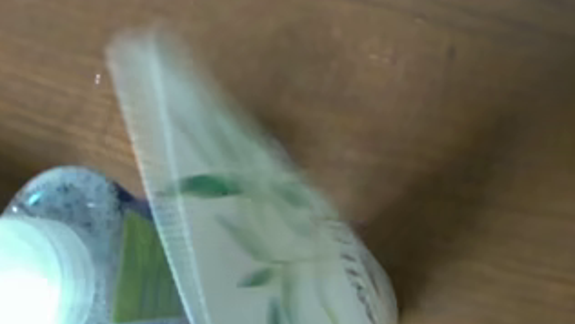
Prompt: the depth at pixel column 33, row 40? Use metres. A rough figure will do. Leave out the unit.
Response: 0.33

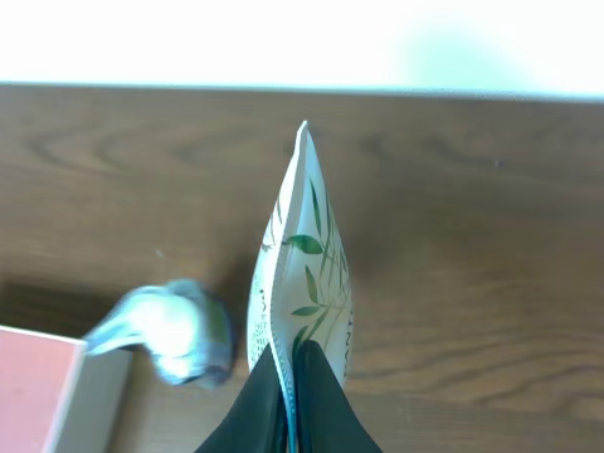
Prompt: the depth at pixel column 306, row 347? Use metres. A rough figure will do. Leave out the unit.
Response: 0.09

